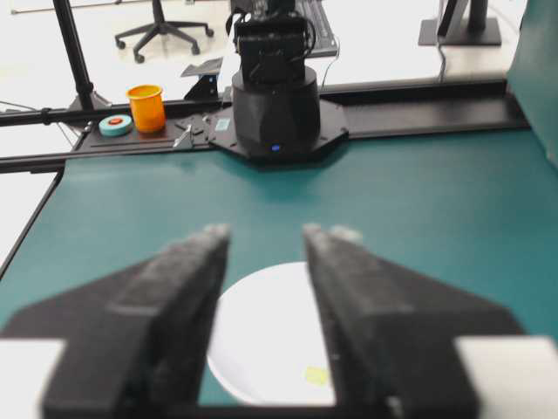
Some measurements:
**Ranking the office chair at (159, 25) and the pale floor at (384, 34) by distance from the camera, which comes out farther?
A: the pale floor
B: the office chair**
B

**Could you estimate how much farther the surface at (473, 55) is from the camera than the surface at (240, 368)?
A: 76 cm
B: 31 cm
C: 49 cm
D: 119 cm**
A

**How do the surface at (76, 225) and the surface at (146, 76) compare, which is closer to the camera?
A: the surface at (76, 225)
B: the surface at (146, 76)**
A

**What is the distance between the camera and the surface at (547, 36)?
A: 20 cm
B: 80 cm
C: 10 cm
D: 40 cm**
B

